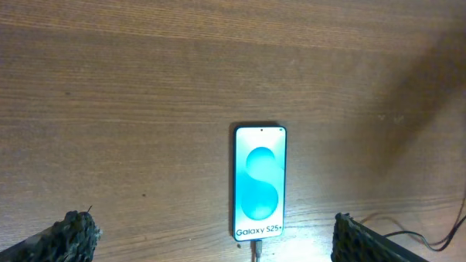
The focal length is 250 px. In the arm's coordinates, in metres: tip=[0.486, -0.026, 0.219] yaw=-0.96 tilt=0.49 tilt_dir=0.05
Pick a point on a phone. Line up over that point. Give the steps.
Phone: at (260, 141)
Going straight down, the gripper lands at: (168, 157)
Offset right in the picture ~ 0.120 m
Offset up in the picture ~ 0.020 m
Picture right, in the arm's axes = (cos(yaw), sin(yaw)) = (cos(-0.96), sin(-0.96)) = (0.574, -0.819)
Picture up, in the arm's axes = (-sin(yaw), cos(yaw)) = (0.819, 0.574)
Move = offset right * picture right + offset up * picture up = 0.120 * (0.574, -0.819) + 0.020 * (0.819, 0.574) = (0.085, -0.087) m
New position = tip + move = (0.486, -0.026) + (0.085, -0.087) = (0.571, -0.113) m
Length of the move = sqrt(0.085**2 + (-0.087)**2) = 0.122 m
Lined up before moving (within 0.02 m)? 0.122 >= 0.02, so no
